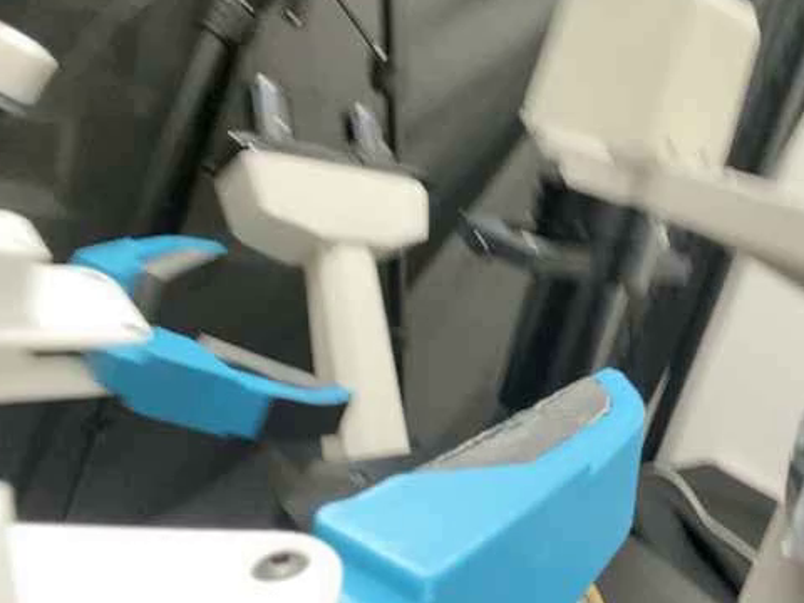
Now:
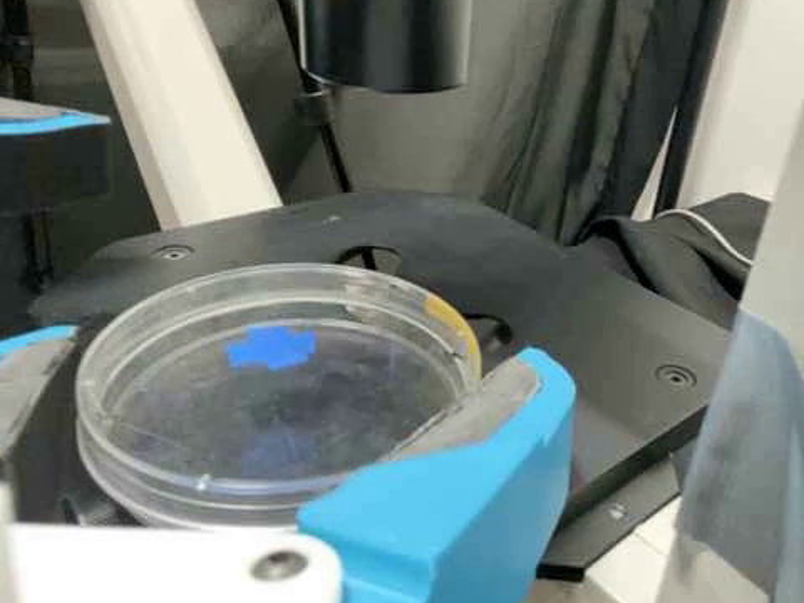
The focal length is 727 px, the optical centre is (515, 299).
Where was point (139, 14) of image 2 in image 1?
[351, 306]
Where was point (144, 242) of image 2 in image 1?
[335, 465]
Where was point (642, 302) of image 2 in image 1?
[656, 567]
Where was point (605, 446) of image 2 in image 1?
out of view
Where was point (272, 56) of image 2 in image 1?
hidden
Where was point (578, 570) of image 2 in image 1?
out of view
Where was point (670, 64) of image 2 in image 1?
[665, 335]
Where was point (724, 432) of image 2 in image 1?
out of view
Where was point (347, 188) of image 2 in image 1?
hidden
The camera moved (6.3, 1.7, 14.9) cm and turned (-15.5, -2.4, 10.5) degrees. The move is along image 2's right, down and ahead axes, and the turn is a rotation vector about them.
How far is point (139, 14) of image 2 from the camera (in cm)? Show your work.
Same point in image 1: (351, 306)
Lens distortion: small
With the camera's turn undone = (351, 306) rotated by (15.5, 2.4, -10.5) degrees = (364, 135)
Shift in x = 364 - 139 = 225 px
Pixels from centre = 364 - 515 = -151 px
Depth = (focal length × move right - pixels from centre × move ahead) / shift = (727 × 6.3 - (-151) × 14.9) / 225 = (4580.1 - (-2249.9)) / 225 = 6830 / 225 = 30.4 cm
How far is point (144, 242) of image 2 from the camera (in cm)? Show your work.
Same point in image 1: (335, 465)
Lens distortion: small
With the camera's turn undone = (335, 465) rotated by (15.5, 2.4, -10.5) degrees = (386, 292)
Shift in x = 386 - 144 = 242 px
Pixels from centre = 386 - 515 = -129 px
Depth = (focal length × move right - pixels from centre × move ahead) / shift = (727 × 6.3 - (-129) × 14.9) / 242 = (4580.1 - (-1922.1)) / 242 = 6502.2 / 242 = 26.9 cm
